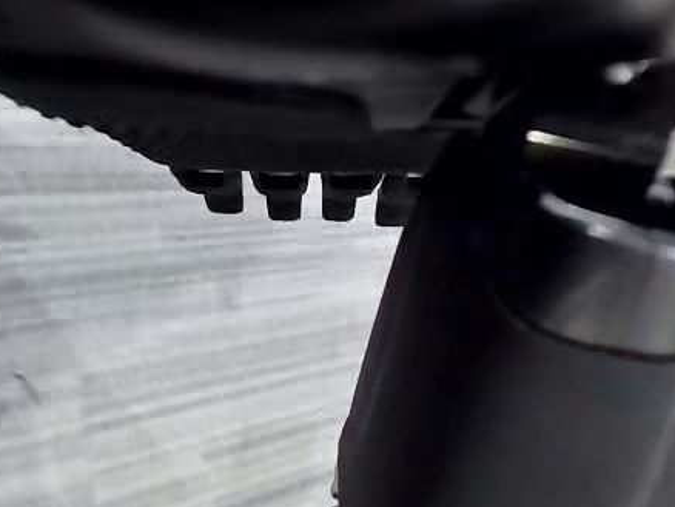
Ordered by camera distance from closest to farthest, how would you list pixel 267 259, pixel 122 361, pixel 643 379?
pixel 643 379 → pixel 122 361 → pixel 267 259

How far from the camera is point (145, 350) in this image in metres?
0.605

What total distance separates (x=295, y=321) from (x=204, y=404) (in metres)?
0.180

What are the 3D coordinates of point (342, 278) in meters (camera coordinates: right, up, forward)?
(0.009, -0.042, 0.763)

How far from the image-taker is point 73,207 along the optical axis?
58.4 cm

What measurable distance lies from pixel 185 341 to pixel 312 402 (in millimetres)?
219

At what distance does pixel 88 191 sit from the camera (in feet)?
1.953

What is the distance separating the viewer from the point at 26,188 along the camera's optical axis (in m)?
0.562

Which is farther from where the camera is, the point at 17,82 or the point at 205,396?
the point at 205,396

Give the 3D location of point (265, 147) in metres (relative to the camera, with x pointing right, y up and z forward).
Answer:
(-0.012, 0.017, 0.074)

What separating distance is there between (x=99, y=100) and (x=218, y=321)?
24.58 inches

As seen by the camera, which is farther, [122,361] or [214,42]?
[122,361]

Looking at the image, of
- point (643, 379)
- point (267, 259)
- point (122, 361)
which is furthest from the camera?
point (267, 259)

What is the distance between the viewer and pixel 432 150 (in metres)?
0.067

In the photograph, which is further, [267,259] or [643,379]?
[267,259]

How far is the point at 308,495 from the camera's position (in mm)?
688

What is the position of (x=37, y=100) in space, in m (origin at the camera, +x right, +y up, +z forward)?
(-0.041, 0.021, 0.061)

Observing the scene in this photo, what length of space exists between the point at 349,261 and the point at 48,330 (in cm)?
44.5

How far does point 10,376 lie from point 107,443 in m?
0.142

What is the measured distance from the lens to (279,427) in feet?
2.229

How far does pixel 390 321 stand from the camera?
7.0cm

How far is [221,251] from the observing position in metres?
0.672

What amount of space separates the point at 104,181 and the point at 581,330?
0.659 m
